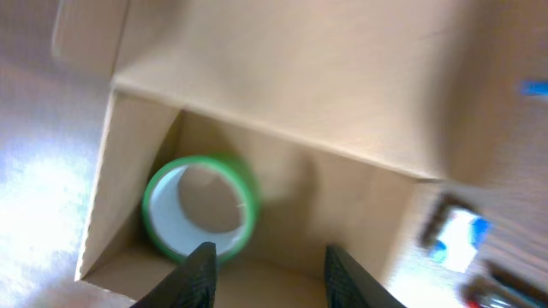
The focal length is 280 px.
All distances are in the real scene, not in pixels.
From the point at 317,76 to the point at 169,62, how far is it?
0.084 meters

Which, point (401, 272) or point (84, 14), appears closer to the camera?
point (84, 14)

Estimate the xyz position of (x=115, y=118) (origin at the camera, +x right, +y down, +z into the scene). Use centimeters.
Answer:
(-9.5, -2.1, 16.8)

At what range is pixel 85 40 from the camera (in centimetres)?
14.4

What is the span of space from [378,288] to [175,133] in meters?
0.231

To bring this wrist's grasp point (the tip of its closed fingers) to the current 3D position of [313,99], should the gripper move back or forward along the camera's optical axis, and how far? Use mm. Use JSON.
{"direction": "forward", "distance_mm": 59}

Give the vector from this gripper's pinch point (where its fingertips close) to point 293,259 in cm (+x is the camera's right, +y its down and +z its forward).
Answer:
(2.1, 6.9, 17.6)

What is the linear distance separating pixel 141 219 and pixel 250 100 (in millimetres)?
157

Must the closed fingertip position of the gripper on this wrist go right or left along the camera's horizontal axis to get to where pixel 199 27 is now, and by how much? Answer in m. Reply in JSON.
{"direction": "left", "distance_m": 0.040}

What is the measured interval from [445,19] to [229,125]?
0.181 m

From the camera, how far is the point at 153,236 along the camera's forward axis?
0.227 m

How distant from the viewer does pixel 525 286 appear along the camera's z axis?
252 millimetres

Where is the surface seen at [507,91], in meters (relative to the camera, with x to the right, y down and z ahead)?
(0.200, -0.053, 0.233)

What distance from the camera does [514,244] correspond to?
24.8 cm

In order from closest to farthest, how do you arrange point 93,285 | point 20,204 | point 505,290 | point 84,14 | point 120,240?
point 84,14
point 93,285
point 120,240
point 505,290
point 20,204

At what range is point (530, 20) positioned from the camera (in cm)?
22.5

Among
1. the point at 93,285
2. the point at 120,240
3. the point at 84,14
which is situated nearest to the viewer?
the point at 84,14

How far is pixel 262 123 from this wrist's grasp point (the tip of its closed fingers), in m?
0.081

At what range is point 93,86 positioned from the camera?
27.0 centimetres

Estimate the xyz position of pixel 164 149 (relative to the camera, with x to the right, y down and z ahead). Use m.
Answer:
(-0.095, -0.003, 0.246)

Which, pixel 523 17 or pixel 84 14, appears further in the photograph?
pixel 523 17

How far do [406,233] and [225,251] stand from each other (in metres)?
0.166

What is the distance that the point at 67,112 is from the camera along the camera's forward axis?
0.906 feet

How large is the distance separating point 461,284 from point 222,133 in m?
0.265

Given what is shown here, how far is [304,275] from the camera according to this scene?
27.0cm

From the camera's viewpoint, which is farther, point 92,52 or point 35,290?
point 35,290

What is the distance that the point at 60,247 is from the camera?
11.68 inches
